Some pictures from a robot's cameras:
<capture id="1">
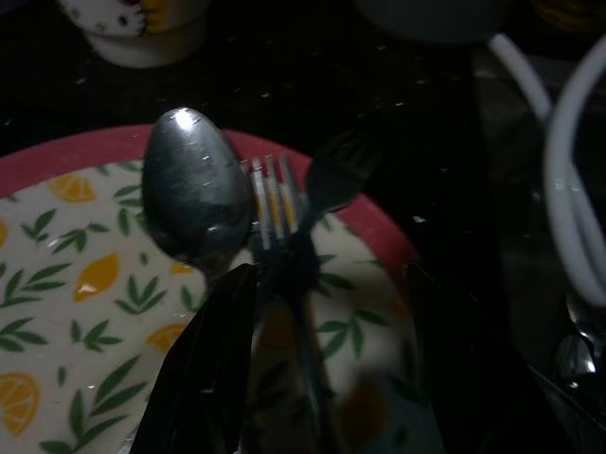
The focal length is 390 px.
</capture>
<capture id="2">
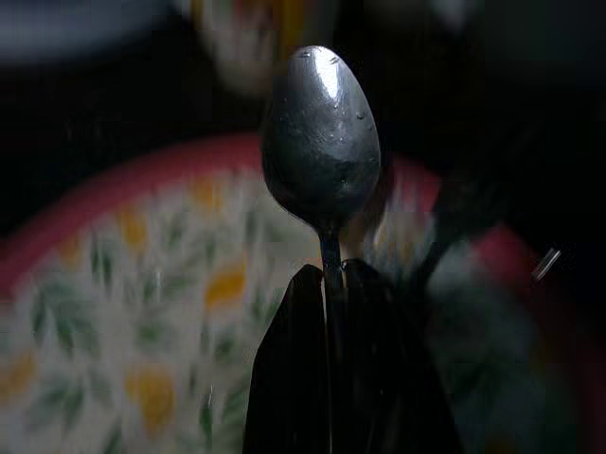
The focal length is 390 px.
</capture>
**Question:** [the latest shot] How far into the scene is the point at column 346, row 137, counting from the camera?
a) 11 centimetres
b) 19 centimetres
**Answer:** a) 11 centimetres

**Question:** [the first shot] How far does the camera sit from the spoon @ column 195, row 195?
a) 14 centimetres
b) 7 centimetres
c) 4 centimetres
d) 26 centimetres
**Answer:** a) 14 centimetres

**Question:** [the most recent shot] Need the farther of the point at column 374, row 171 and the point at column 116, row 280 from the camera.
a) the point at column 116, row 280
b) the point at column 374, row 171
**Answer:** a) the point at column 116, row 280

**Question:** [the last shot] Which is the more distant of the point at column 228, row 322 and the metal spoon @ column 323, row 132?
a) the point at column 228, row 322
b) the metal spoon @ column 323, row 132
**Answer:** a) the point at column 228, row 322

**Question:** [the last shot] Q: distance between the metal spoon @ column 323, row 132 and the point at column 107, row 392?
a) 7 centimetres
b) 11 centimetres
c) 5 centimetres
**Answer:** b) 11 centimetres

